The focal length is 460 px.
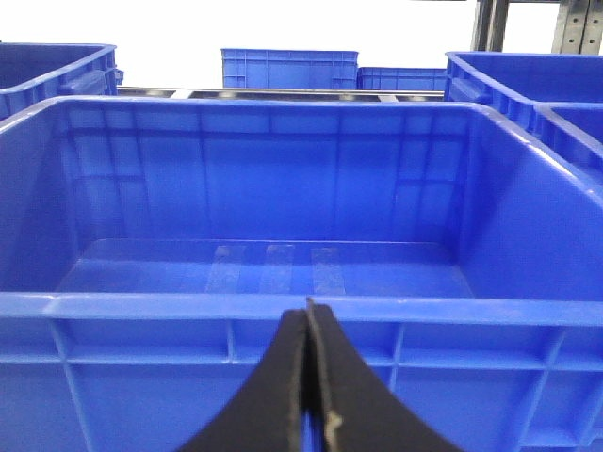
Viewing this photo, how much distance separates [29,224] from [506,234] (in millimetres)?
401

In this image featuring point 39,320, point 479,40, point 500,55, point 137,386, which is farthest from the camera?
point 479,40

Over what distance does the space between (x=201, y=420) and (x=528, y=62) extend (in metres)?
0.753

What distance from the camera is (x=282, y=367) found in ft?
0.276

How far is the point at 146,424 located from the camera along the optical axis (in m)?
0.220

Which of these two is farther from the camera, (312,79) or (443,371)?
(312,79)

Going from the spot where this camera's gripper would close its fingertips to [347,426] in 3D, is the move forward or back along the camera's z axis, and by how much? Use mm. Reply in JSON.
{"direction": "back", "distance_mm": 50}

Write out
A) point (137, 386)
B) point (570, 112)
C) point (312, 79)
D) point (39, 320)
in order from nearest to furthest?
1. point (39, 320)
2. point (137, 386)
3. point (570, 112)
4. point (312, 79)

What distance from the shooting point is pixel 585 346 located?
0.194 meters

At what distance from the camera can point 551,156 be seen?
32.9 cm

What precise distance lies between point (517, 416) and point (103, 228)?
17.35 inches

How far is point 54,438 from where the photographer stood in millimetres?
221

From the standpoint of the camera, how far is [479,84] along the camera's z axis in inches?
23.60

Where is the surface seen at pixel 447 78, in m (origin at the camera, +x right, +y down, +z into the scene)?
(0.233, -0.214, 0.732)

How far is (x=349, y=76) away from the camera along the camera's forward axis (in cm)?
149.5

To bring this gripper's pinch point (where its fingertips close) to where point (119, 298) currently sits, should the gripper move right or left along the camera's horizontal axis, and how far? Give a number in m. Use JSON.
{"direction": "left", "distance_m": 0.075}

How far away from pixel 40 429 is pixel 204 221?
307 millimetres

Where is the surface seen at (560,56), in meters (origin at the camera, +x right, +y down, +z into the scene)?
(0.414, -0.251, 0.742)

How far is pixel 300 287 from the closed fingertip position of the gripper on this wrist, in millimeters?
340

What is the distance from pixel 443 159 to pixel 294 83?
1.093 meters

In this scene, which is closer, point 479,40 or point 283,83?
point 283,83

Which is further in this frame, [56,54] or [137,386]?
[56,54]

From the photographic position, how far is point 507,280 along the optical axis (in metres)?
0.380

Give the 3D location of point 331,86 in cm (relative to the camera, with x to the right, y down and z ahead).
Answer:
(10.5, -41.8, 150.3)

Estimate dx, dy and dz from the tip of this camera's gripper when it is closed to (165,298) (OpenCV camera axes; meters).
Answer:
(-0.057, 0.001, 0.071)

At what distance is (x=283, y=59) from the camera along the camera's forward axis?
1.469 metres

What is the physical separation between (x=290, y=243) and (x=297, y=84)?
107.6cm
